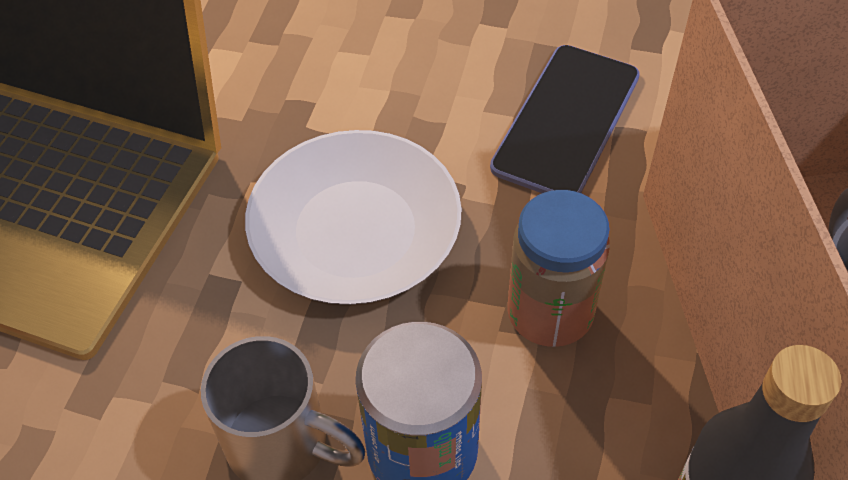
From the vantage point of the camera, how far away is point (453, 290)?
0.757 meters

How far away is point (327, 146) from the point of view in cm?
81.3

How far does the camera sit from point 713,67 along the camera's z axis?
0.621 metres

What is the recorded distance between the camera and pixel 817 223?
0.515m

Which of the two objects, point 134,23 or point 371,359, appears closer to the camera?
point 371,359

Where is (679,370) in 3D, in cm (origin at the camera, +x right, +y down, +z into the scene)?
(17.9, 9.1, 71.5)

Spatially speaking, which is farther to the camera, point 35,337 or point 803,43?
point 35,337

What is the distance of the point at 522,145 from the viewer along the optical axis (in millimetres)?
826

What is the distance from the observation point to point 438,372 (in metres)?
0.594

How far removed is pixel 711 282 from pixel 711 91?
0.423 ft

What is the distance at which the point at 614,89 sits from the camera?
0.859 metres

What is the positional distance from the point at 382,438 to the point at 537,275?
0.482 feet

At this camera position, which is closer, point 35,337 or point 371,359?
point 371,359

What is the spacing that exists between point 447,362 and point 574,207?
0.140m

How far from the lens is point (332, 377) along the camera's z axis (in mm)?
717

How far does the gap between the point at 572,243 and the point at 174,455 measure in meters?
0.300

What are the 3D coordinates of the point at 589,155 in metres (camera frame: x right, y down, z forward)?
(0.132, -0.068, 0.818)

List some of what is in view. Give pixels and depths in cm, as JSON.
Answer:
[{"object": "jar", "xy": [557, 267], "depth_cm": 64.5}, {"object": "plate", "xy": [353, 216], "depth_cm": 79.3}]
